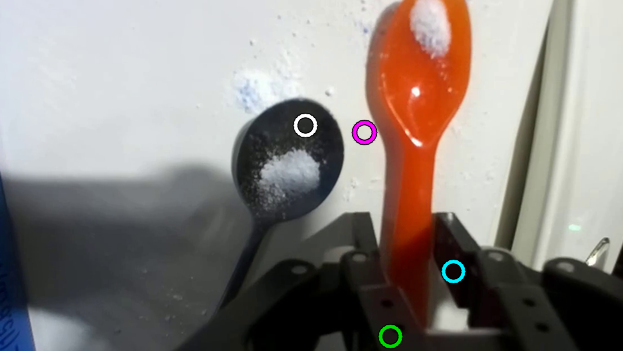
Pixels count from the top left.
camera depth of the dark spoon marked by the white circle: 5.9 in
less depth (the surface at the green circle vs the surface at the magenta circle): The surface at the green circle
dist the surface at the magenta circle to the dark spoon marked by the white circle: 1.1 in
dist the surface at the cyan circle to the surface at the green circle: 2.8 in
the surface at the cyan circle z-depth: 5.8 in
